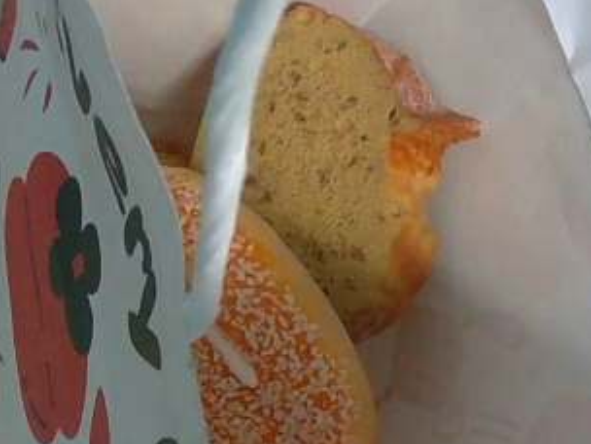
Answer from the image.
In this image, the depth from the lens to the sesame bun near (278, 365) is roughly 212 mm.
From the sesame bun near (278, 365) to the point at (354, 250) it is 49 mm.
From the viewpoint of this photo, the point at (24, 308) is 161 mm away.
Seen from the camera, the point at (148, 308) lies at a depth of 95 mm.
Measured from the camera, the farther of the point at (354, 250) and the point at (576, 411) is the point at (354, 250).
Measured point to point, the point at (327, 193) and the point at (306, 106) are 30 mm apart.
